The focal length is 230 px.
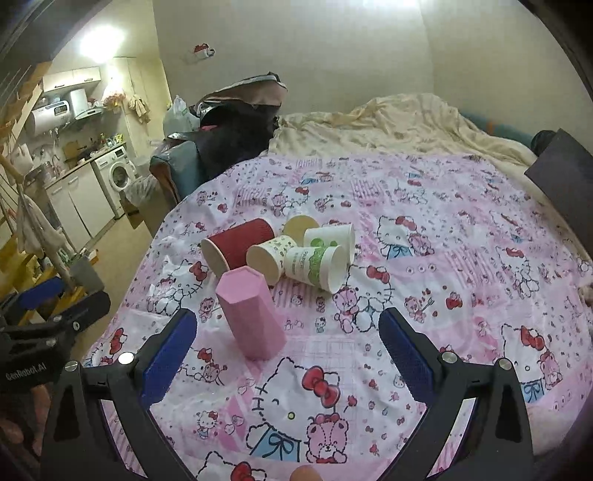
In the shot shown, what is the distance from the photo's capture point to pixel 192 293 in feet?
1.242

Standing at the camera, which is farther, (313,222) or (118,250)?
(118,250)

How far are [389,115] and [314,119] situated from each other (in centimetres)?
51.1

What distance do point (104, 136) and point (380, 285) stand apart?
11.198 ft

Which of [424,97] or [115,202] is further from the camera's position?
[115,202]

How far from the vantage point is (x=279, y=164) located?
0.829 m

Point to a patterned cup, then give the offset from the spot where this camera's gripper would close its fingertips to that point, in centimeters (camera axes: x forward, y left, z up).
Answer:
(270, 255), offset (21.9, 2.7, 2.1)

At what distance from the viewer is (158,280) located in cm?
40.7

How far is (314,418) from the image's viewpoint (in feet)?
0.639

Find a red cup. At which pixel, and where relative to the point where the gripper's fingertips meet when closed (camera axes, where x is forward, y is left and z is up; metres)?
[237,246], offset (0.250, 0.084, 0.035)

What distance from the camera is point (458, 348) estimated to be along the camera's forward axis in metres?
0.219

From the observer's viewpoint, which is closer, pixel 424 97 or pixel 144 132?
pixel 424 97

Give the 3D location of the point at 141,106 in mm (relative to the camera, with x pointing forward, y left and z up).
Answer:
(2162, 1957, 1862)

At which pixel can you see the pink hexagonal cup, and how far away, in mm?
[250,314], 221 mm

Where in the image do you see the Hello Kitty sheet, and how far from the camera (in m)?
(444,266), 0.333 m

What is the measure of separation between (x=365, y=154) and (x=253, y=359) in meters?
0.873

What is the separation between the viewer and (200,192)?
59.6 cm

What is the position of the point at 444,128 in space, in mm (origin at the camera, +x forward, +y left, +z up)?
(988, -941, 700)

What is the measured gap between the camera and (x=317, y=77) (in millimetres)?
1313

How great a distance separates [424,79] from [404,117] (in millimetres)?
546

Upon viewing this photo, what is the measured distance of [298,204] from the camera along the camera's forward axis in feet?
1.919
